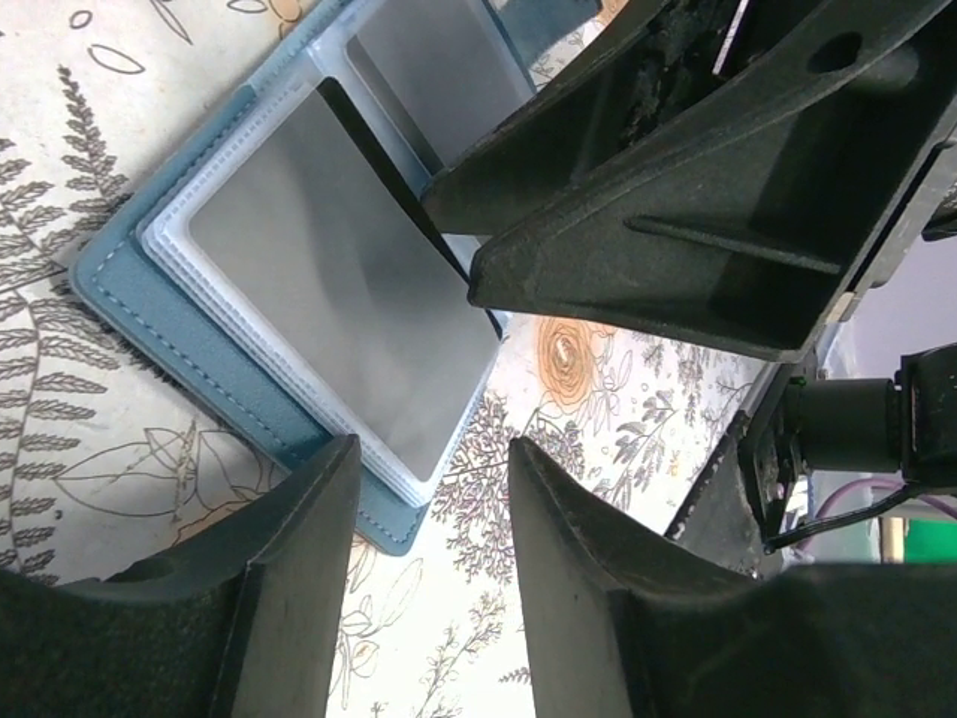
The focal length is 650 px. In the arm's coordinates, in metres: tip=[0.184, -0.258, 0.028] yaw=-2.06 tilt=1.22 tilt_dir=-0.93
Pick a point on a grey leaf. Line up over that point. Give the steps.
Grey leaf: at (3, 370)
Going straight down, the gripper lands at: (398, 447)
Offset right in the image ≈ -0.082 m
Offset up in the image ≈ 0.011 m
Image right, in the arm's axes = (cos(yaw), sin(yaw)) = (cos(-2.06), sin(-2.06)) = (-0.470, -0.883)
Image up, in the arm's axes = (-sin(yaw), cos(yaw)) = (0.883, -0.470)
Move = offset right * image right + offset up * image up = -0.082 * (-0.470, -0.883) + 0.011 * (0.883, -0.470) = (0.048, 0.067) m
New position = tip + move = (0.184, -0.258) + (0.048, 0.067) = (0.232, -0.191) m
Distance to move = sqrt(0.048^2 + 0.067^2) = 0.082 m
Lined up already (within 0.02 m)? 0.082 >= 0.02, so no
